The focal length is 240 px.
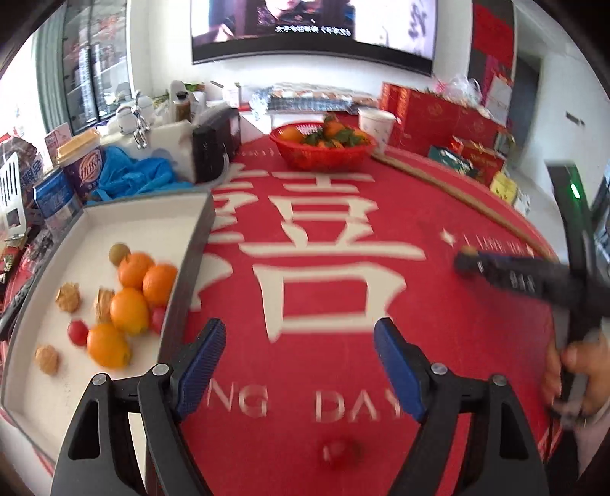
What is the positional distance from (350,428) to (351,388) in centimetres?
2.8

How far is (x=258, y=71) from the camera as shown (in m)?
1.342

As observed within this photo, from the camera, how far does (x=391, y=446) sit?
10.5cm

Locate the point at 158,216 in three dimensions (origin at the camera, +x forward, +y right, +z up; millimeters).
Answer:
(244, -172, 53)

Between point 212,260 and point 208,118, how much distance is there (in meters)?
0.235

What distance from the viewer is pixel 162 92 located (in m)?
1.359

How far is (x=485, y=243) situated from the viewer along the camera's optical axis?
0.798 feet

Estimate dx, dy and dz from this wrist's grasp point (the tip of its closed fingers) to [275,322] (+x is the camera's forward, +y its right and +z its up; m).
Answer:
(0.038, -0.017, -0.011)

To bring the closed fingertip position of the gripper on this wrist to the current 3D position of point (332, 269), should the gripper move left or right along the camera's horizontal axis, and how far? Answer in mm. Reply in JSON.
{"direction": "right", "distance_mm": 29}

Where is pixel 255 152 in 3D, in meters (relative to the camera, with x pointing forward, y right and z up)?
(0.399, -0.081, 0.202)

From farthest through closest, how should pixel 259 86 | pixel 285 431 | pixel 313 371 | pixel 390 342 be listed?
pixel 259 86, pixel 313 371, pixel 285 431, pixel 390 342

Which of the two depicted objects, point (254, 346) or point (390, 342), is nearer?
point (390, 342)

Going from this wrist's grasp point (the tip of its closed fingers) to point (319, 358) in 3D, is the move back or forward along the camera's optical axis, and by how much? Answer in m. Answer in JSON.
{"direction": "forward", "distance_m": 0.020}

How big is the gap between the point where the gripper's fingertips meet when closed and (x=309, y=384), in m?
0.047

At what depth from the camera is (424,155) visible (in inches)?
49.54

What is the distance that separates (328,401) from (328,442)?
29mm

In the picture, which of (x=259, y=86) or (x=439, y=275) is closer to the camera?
(x=439, y=275)

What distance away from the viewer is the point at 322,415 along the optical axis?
4.82 inches

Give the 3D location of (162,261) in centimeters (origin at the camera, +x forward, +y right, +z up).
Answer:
(20.1, -13.4, -0.1)

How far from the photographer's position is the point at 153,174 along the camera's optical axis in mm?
261

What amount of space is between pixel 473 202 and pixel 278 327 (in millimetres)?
365

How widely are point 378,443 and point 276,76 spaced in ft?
6.557

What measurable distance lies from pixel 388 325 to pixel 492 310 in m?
0.170

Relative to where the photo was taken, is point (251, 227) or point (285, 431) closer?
point (285, 431)

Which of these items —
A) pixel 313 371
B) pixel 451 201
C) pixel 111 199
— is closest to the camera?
pixel 313 371

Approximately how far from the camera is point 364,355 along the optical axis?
152mm

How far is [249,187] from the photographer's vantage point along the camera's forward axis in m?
0.302
